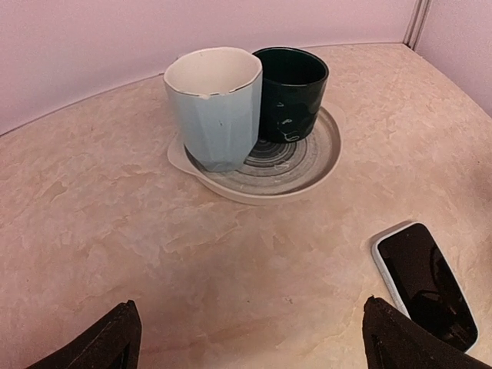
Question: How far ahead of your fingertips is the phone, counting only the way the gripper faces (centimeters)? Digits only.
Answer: 7.9

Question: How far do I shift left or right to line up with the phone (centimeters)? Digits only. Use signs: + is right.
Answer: 16.9

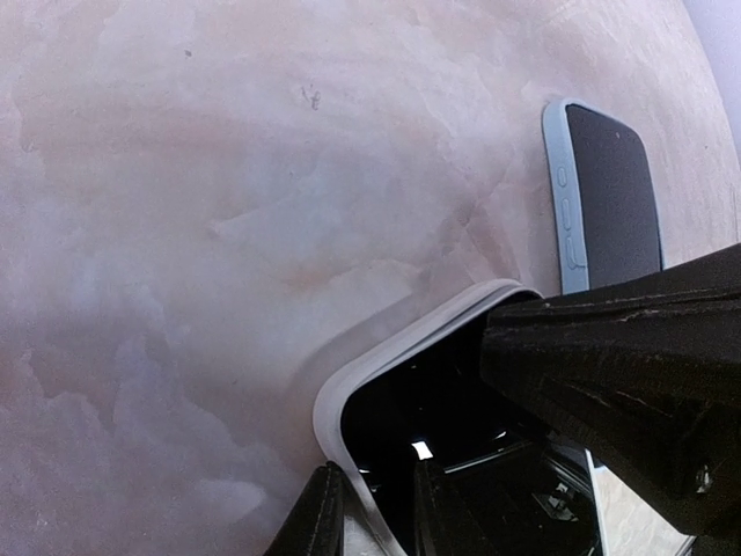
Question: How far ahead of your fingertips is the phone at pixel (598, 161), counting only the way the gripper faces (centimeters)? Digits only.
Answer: 8.6

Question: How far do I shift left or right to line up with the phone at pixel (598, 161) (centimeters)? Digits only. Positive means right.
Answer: 9.0

